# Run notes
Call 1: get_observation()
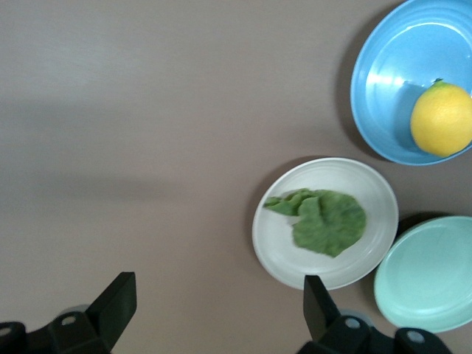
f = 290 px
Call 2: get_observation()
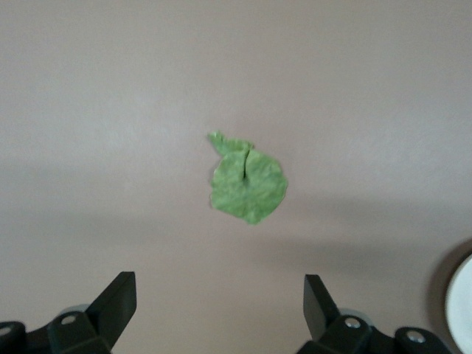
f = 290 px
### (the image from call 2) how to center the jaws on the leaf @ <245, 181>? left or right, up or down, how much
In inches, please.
Right 0.8 inches, then up 1.6 inches.

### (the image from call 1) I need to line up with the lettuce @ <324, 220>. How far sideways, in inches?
Right 5.1 inches.

